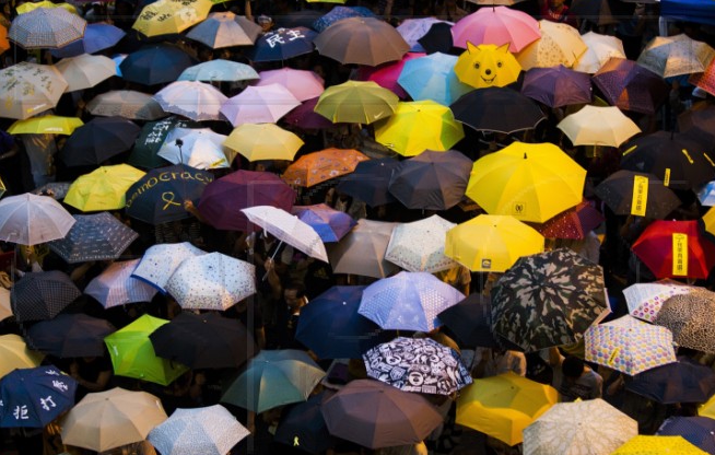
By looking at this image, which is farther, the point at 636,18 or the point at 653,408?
the point at 636,18

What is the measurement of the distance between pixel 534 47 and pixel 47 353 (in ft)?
21.6

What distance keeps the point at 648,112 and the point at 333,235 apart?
4174 mm

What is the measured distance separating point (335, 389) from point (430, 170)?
2807 millimetres

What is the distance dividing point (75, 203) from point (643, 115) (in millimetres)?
6370

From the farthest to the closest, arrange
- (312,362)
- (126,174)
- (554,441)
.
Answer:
(126,174) → (312,362) → (554,441)

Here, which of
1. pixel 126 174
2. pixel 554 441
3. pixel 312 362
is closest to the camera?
pixel 554 441

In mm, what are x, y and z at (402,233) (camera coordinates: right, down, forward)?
(417, 55, 12768)

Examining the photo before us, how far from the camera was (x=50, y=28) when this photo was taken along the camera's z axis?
1581 centimetres

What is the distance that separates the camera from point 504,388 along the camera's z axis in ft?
36.1

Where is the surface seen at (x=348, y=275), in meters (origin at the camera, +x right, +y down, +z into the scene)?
(-0.09, 0.45, 13.01)

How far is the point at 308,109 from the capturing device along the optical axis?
15269 mm

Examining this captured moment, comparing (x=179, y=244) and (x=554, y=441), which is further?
(x=179, y=244)

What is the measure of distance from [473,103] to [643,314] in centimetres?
362

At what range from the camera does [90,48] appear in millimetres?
16569

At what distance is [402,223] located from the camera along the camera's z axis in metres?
13.2

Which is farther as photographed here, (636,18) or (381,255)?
(636,18)

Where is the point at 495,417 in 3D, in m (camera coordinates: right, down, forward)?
(1.08, 1.48, 10.82)

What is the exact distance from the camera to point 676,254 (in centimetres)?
1246

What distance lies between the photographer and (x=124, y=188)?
1409 centimetres

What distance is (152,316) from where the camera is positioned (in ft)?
41.9

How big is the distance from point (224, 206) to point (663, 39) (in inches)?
209

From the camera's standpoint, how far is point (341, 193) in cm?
1417
